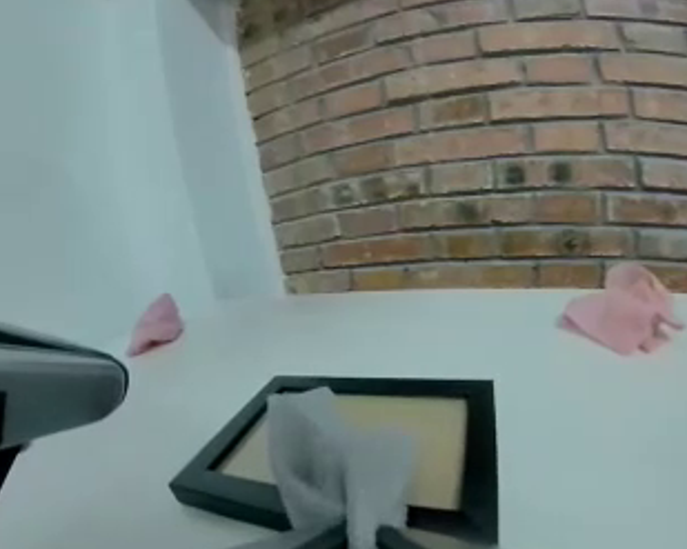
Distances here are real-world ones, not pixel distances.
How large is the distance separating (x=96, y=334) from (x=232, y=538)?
1.919 feet

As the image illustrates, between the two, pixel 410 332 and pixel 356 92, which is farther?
pixel 356 92

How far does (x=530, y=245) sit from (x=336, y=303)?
367mm

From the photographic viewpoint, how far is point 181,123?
59.2cm

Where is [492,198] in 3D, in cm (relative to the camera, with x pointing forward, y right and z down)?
(56.8, 25.6, -14.0)

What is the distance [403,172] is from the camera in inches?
24.60

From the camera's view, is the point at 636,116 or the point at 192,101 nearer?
the point at 636,116

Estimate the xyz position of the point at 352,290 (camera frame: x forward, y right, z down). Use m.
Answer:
(0.721, 0.019, 0.032)

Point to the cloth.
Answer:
(332,438)

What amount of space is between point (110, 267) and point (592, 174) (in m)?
0.86

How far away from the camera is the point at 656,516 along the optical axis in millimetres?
76

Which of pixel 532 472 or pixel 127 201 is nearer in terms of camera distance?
pixel 532 472

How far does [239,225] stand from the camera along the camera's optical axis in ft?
2.30

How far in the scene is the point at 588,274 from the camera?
0.52 m

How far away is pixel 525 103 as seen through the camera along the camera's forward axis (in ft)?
1.68

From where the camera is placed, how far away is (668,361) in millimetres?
176

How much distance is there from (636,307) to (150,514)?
0.35 metres

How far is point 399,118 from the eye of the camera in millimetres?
608
